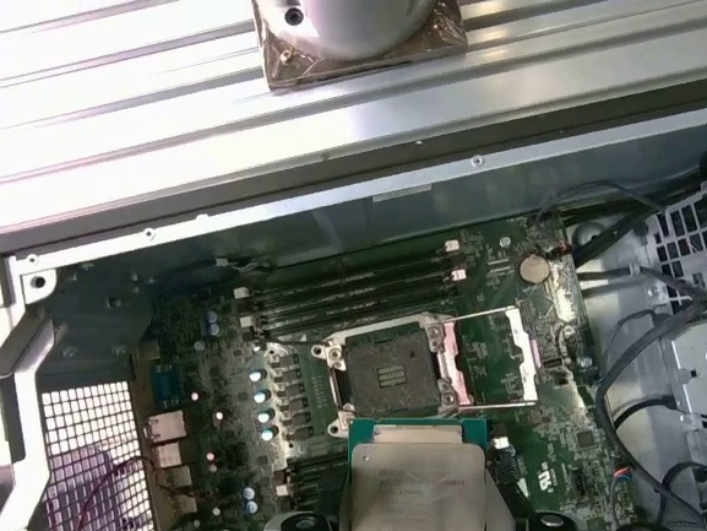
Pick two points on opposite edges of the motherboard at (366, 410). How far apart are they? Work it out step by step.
Physical size ~ 29.9 cm
Endpoints: (155, 447), (596, 370)
Size in pixels = sqrt((596 - 155)**2 + (447 - 370)**2) = 448 px
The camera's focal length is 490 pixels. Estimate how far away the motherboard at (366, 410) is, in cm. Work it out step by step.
Depth = focal length * physical size / size in pixels = 490 * 29.9 / 448 = 32.7 cm
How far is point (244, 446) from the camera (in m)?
0.337
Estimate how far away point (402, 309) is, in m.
0.342
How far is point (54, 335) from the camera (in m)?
0.214
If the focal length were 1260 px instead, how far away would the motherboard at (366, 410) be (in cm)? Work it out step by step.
Depth = focal length * physical size / size in pixels = 1260 * 29.9 / 448 = 84.1 cm
